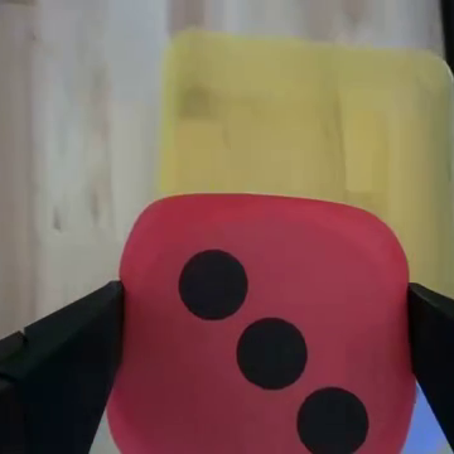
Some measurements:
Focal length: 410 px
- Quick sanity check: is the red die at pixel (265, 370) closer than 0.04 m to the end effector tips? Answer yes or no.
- yes
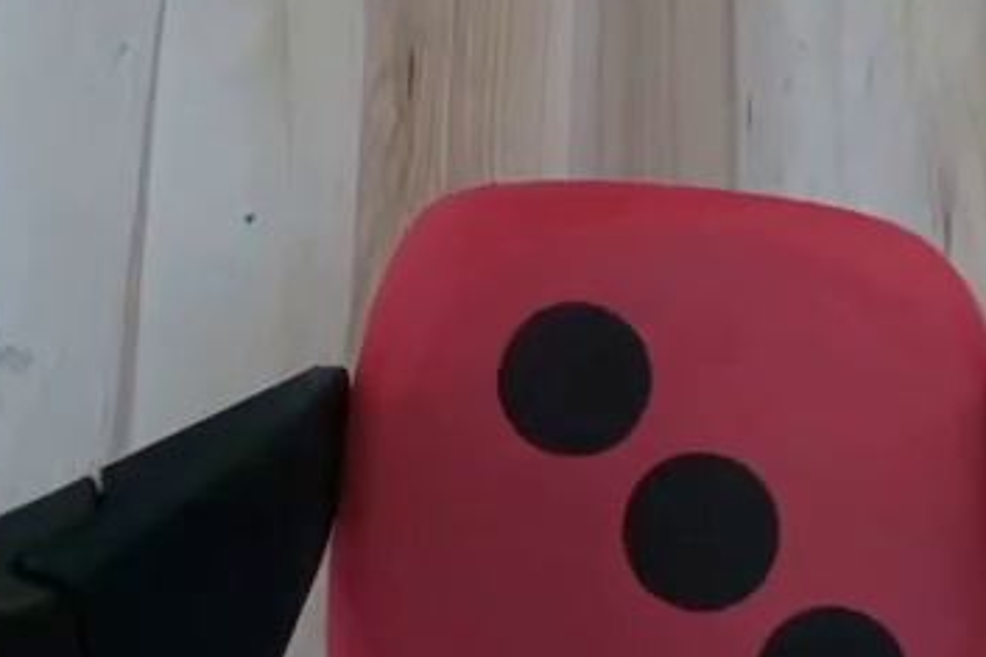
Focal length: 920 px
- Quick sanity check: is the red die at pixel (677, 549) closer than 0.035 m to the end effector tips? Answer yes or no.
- yes
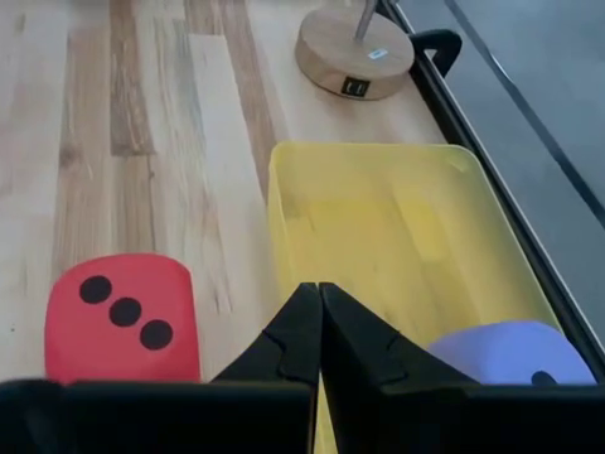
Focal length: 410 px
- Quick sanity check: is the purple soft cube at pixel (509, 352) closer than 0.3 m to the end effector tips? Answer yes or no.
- yes
